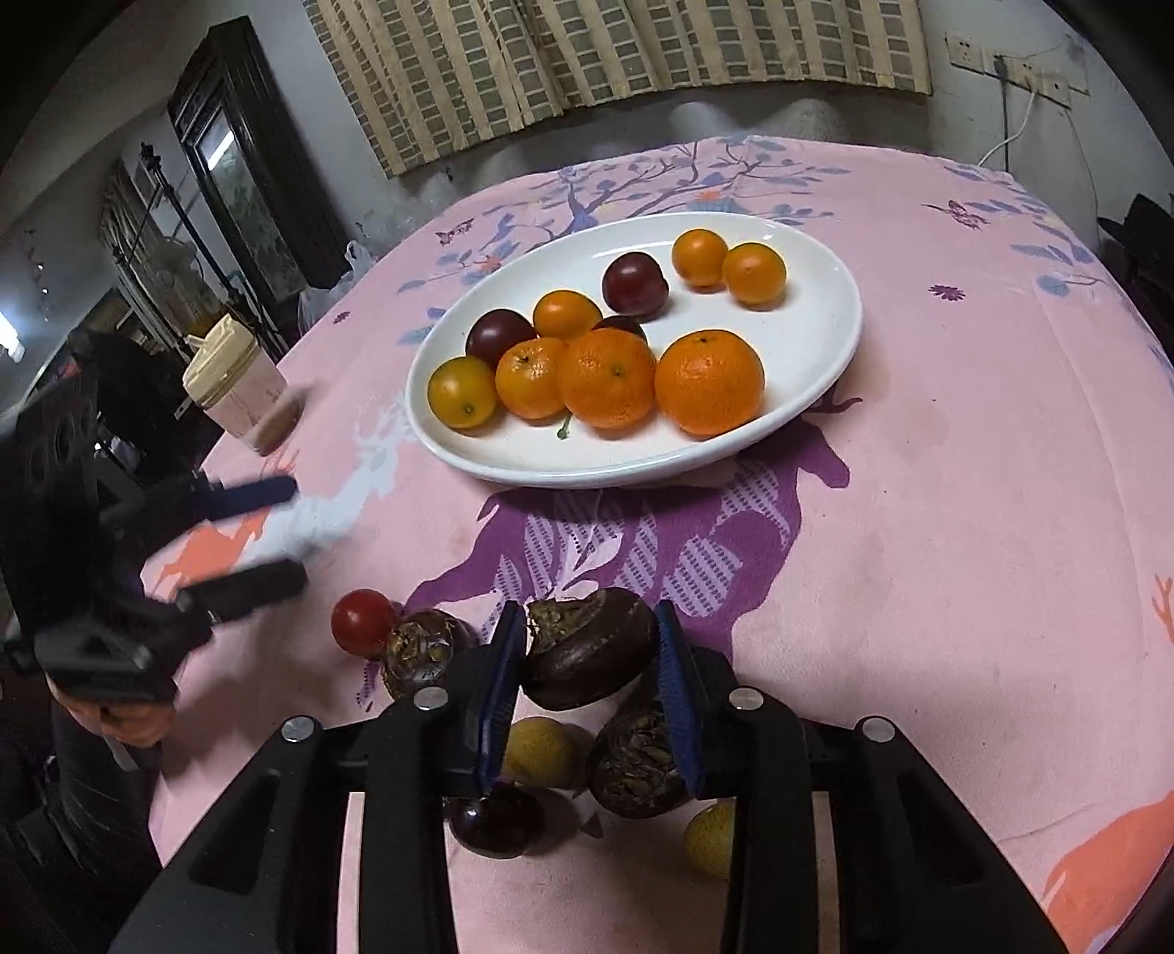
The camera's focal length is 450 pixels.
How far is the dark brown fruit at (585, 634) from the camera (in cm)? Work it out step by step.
True size ≈ 2.6 cm
Edges: (579, 599), (598, 700)
Size in the image = √((598 − 579)² + (700 − 599)²) = 103 px
Depth = focal length × true size / size in the image = 450 × 2.6 / 103 = 11.4 cm
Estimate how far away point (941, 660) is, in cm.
10.8
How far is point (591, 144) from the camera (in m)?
0.864
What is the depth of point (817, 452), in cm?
17.0
